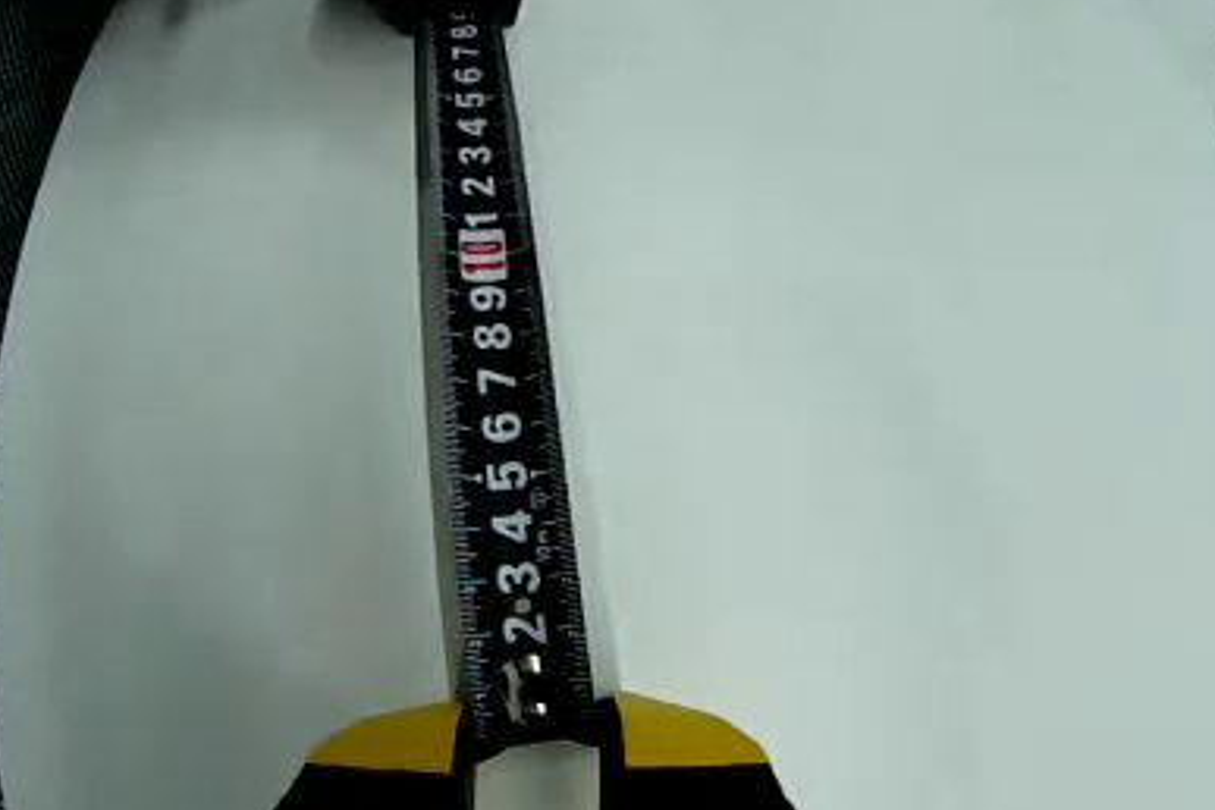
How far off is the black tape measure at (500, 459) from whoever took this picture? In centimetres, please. I'd estimate 12.2 cm.
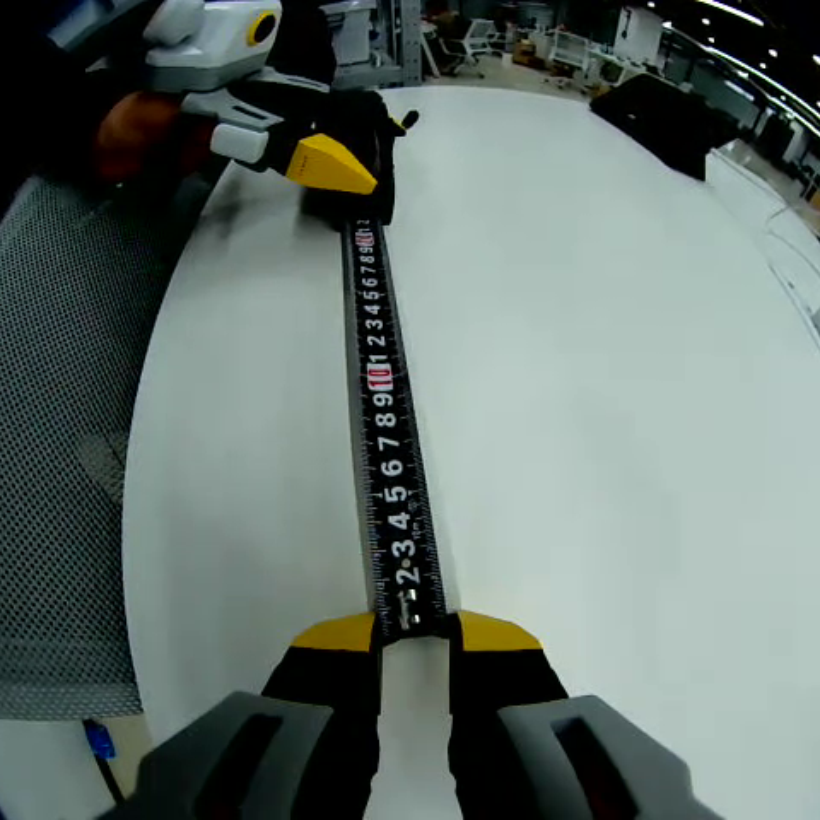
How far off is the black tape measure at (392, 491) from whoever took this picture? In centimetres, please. I'd estimate 11.9 cm.
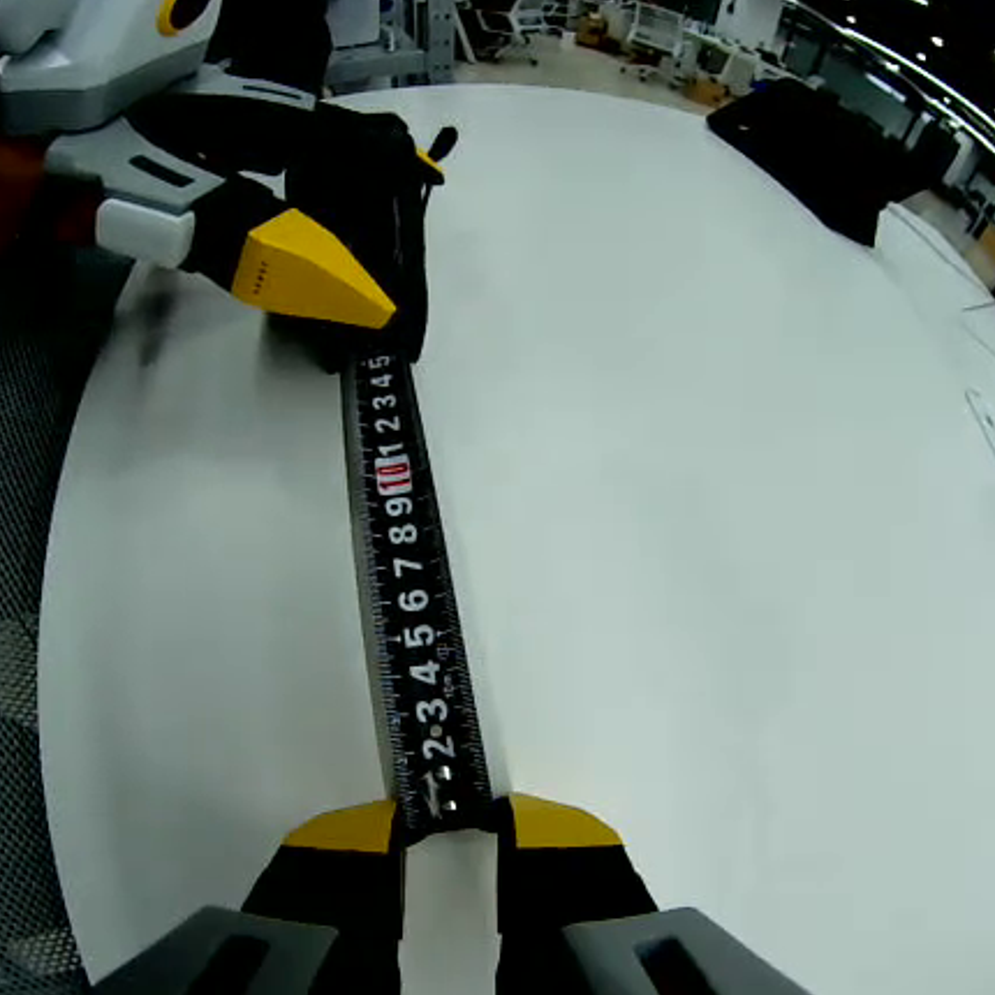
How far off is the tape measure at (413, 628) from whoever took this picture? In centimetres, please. I'd estimate 12.0 cm.
